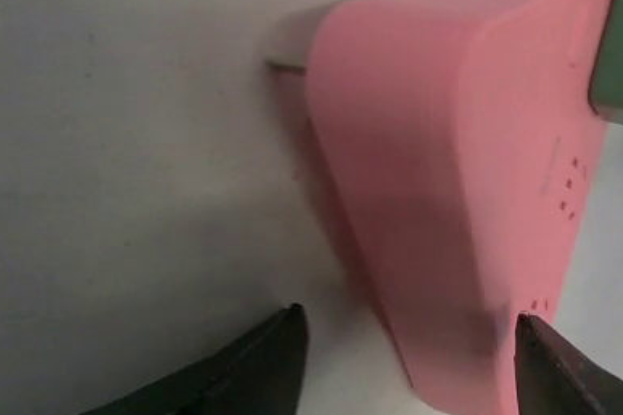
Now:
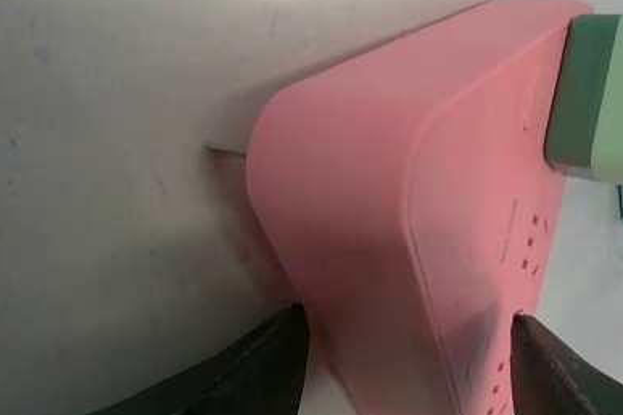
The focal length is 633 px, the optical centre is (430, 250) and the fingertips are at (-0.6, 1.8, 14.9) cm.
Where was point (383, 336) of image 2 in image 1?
[425, 256]
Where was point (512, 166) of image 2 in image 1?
[557, 101]
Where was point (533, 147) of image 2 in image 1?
[578, 86]
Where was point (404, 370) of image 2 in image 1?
[442, 294]
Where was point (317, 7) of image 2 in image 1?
out of view
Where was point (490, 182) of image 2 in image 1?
[536, 111]
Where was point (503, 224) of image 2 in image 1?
[545, 158]
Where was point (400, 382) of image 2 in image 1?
[436, 307]
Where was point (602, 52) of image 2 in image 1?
out of view
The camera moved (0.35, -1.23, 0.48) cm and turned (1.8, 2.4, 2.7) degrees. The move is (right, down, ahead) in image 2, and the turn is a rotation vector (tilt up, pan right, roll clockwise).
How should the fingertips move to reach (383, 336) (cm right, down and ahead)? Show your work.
In image 1: (425, 256)
Lens distortion: small
Without the rotation = (425, 256) rotated by (-1.8, -2.4, -2.7) degrees = (399, 277)
Disparity in y = 277 - 336 = -59 px
Pixels from centre = 277 - 250 = 27 px
Depth = (focal length * move down - pixels from centre * move ahead) / disparity = (633 * (-1.23) - 27 * 0.48) / (-59) = (-778.59 - 12.96) / (-59) = -791.55 / (-59) = 13.4 cm
Right of the camera = (x - centre x) * depth / focal length = (383 - 430) * 13.4 / 633 = -1.0 cm
Down from the camera = (y - centre y) * depth / focal length = (336 - 250) * 13.4 / 633 = 1.8 cm
Offset = (right, down, depth) - fingertips = (-1.0, 1.8, 13.4) - (-0.6, 1.8, 14.9) = (-0.4, 0.0, -1.5) cm
Between the fingers? maybe
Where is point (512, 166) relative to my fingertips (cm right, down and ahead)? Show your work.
In image 1: (557, 101)
Lens distortion: small
Without the rotation = (557, 101) rotated by (-1.8, -2.4, -2.7) degrees = (522, 118)
Disparity in y = 118 - 166 = -48 px
Pixels from centre = 118 - 250 = -132 px
Depth = (focal length * move down - pixels from centre * move ahead) / disparity = (633 * (-1.23) - (-132) * 0.48) / (-48) = (-778.59 - (-63.36)) / (-48) = -715.23 / (-48) = 14.9 cm
Right of the camera = (x - centre x) * depth / focal length = (512 - 430) * 14.9 / 633 = 1.9 cm
Down from the camera = (y - centre y) * depth / focal length = (166 - 250) * 14.9 / 633 = -2.0 cm
Offset = (right, down, depth) - fingertips = (1.9, -2.0, 14.9) - (-0.6, 1.8, 14.9) = (2.5, -3.8, 0.0) cm
Between the fingers? no
